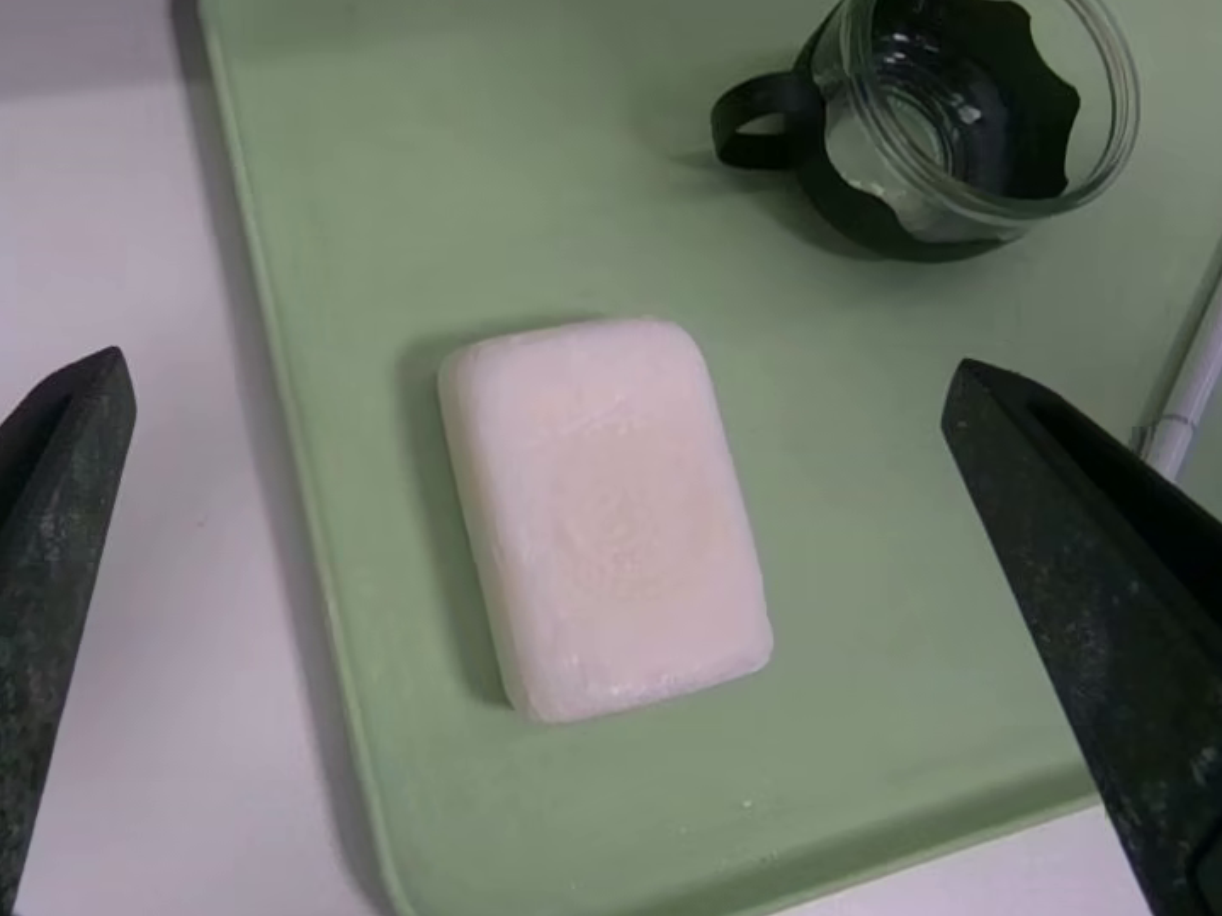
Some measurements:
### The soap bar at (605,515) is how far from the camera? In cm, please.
24.0 centimetres

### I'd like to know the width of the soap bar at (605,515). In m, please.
0.062 metres

